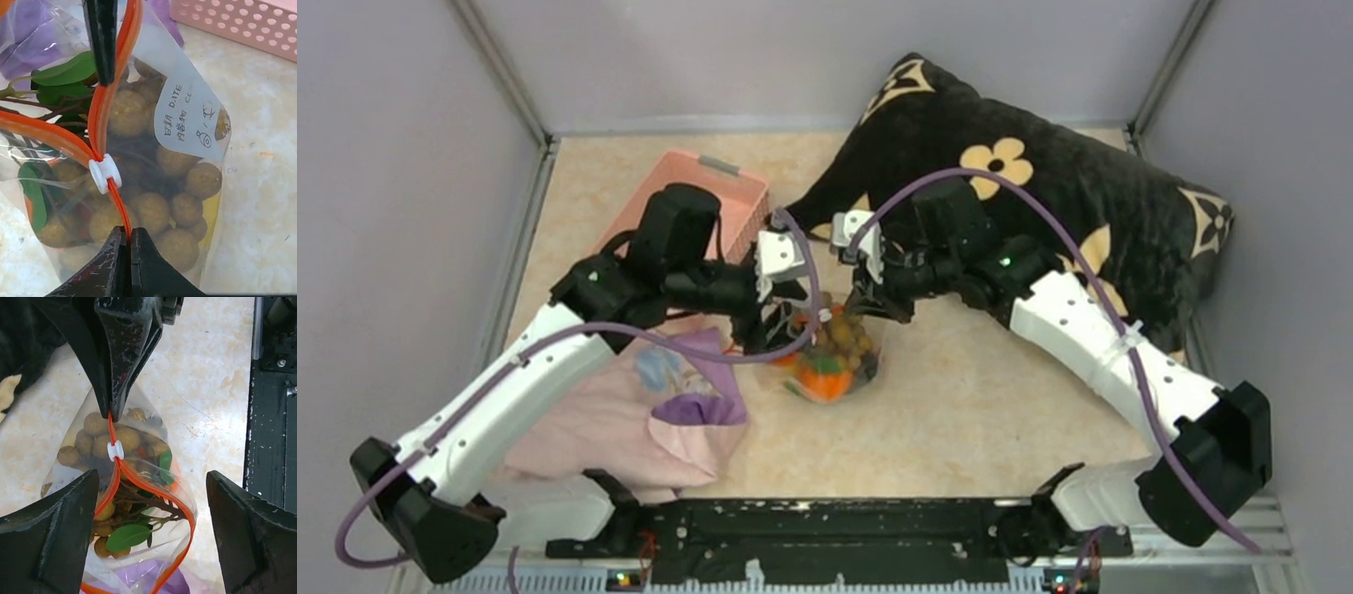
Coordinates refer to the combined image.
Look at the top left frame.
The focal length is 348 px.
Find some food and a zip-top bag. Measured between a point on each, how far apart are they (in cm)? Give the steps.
Food: at (163, 209), depth: about 19.7 cm
Zip-top bag: at (189, 119), depth: about 20.4 cm
Difference across the image: about 5.4 cm
Depth difference = 20.4 - 19.7 = 0.7 cm
Straight-line distance = sqrt(difference across the image^2 + depth difference^2) = sqrt(5.4^2 + 0.7^2) = 5.4 cm
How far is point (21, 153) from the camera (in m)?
0.166
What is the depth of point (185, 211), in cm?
20.3
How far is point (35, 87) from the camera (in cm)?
19.3
